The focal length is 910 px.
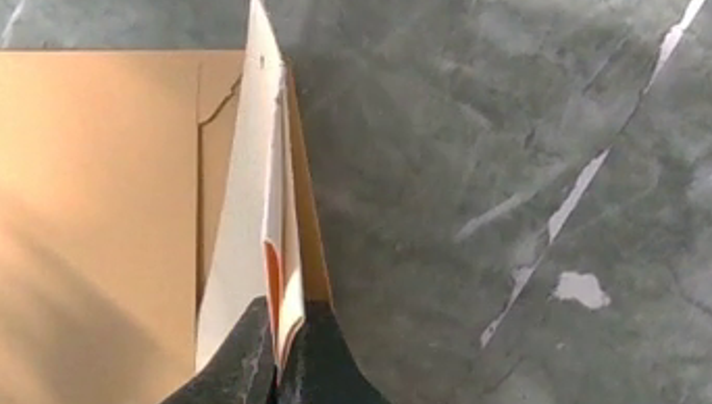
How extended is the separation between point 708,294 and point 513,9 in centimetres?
5.3

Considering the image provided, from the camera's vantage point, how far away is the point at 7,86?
0.21m

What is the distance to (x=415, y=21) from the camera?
6.01 inches

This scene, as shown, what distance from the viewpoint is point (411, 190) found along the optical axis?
0.16 meters

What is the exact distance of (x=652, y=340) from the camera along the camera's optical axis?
0.473ft

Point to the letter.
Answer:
(250,234)

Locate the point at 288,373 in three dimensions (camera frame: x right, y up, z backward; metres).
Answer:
(-0.008, -0.021, -0.108)

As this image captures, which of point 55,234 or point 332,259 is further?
point 55,234

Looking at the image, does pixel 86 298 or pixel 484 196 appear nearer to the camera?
pixel 484 196

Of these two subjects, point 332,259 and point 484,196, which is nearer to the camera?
point 484,196

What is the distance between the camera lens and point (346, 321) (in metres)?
0.18

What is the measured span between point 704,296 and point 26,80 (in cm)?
15.3

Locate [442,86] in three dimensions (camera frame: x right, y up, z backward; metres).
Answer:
(0.014, 0.019, -0.153)

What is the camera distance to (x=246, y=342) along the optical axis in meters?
0.12

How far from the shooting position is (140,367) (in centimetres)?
21.2

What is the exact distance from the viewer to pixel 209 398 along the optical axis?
98 millimetres

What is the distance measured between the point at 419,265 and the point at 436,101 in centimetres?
3.0

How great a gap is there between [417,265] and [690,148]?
0.05 metres
